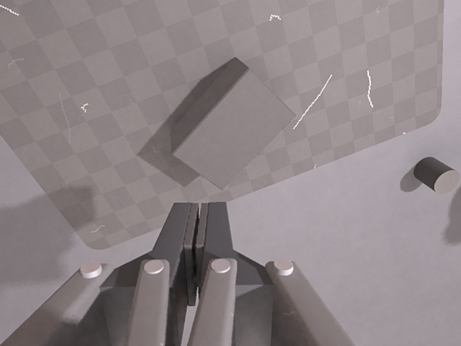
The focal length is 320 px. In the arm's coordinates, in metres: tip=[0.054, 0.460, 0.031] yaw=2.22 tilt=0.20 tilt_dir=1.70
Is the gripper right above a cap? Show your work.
Cap: at (436, 175)
Where the gripper would land: (188, 153)
Gap right in the image ≈ 0.179 m
Gap up in the image ≈ -0.042 m
Image right, in the arm's axes = (cos(yaw), sin(yaw)) = (cos(2.22), sin(2.22)) = (-0.605, 0.797)
Image up, in the arm's axes = (-sin(yaw), cos(yaw)) = (-0.797, -0.605)
Move = gap right × image right + gap up × image up = 0.179 × (-0.605, 0.797) + (-0.042) × (-0.797, -0.605) = (-0.075, 0.168) m
New position = tip + move = (0.054, 0.460) + (-0.075, 0.168) = (-0.021, 0.628) m
Distance to move = √((-0.075)² + 0.168²) = 0.184 m
Lined up (within 0.02 m)? 0.184 ≥ 0.02, so no
